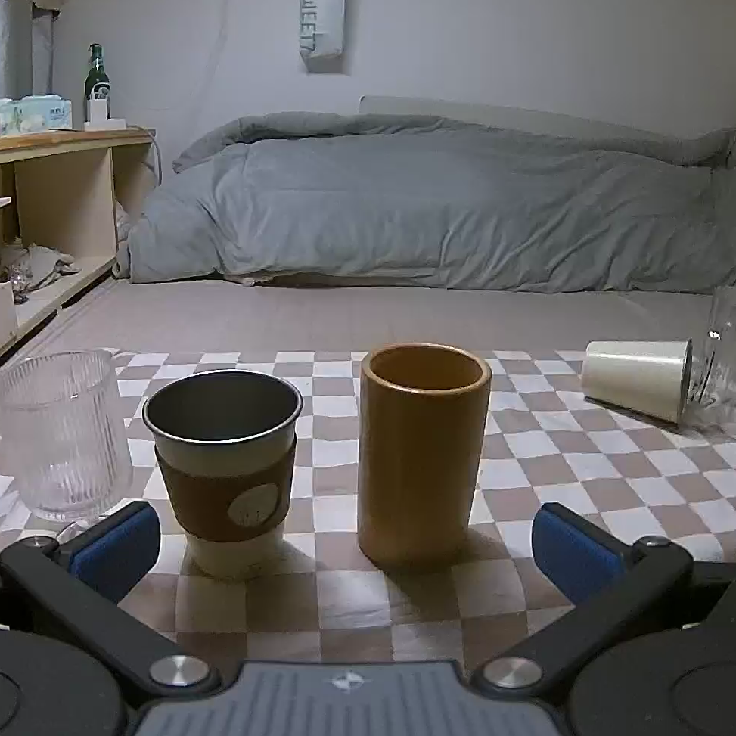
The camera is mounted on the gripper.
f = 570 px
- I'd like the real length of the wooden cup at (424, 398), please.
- 13.3 cm.
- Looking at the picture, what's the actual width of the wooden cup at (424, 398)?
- 6.6 cm.
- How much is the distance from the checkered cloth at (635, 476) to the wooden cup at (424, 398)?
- 24.3 cm.
